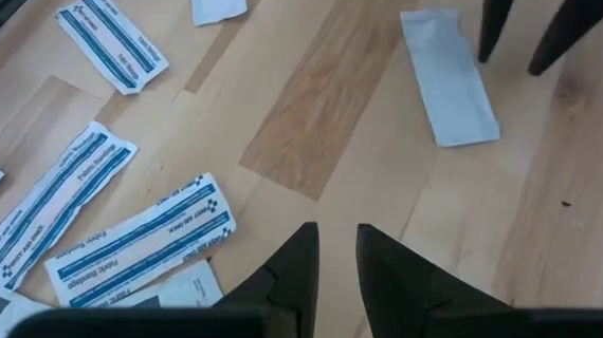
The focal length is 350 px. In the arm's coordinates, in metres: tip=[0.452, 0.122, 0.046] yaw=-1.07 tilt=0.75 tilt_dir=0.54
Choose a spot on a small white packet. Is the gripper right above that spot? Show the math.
Small white packet: at (122, 53)
Where the gripper would land: (331, 261)
Gap right in the image ≈ -0.121 m
Gap up in the image ≈ 0.123 m
Image right, in the arm's axes = (cos(yaw), sin(yaw)) = (cos(-1.07), sin(-1.07)) = (0.480, -0.877)
Image up, in the arm's axes = (-sin(yaw), cos(yaw)) = (0.877, 0.480)
Move = gap right × image right + gap up × image up = -0.121 × (0.480, -0.877) + 0.123 × (0.877, 0.480) = (0.050, 0.165) m
New position = tip + move = (0.452, 0.122) + (0.050, 0.165) = (0.502, 0.287) m
Distance to move = √(0.050² + 0.165²) = 0.172 m
Lined up (within 0.02 m)? 0.172 ≥ 0.02, so no
